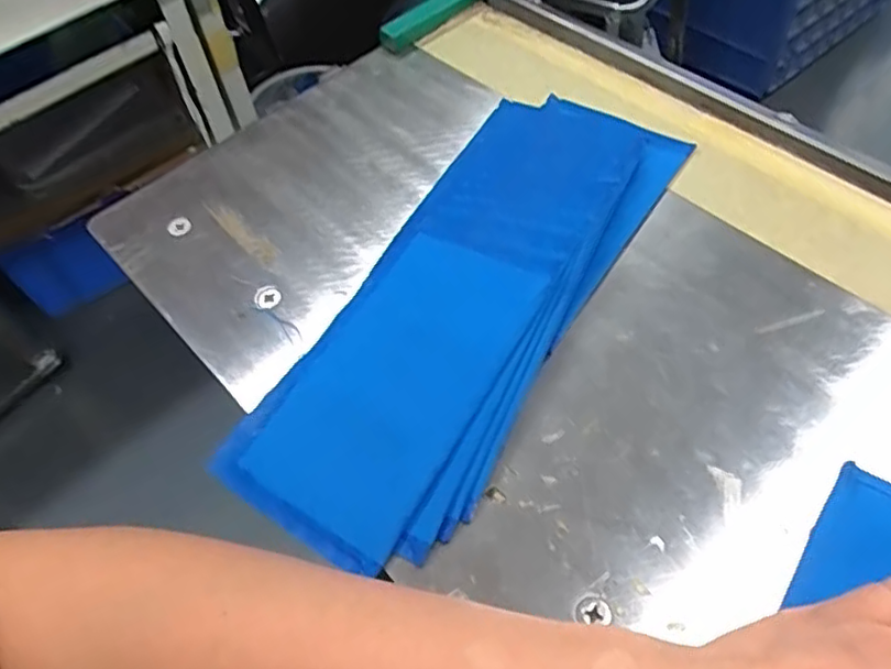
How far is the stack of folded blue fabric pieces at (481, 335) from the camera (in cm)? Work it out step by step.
Endpoints: (642, 128), (304, 543)
True size ~ 23.9 cm
Size in the image = sqrt((642 - 304)**2 + (543 - 128)**2) = 535 px
Focal length ~ 690 px
Depth = focal length * true size / size in the image = 690 * 23.9 / 535 = 30.8 cm
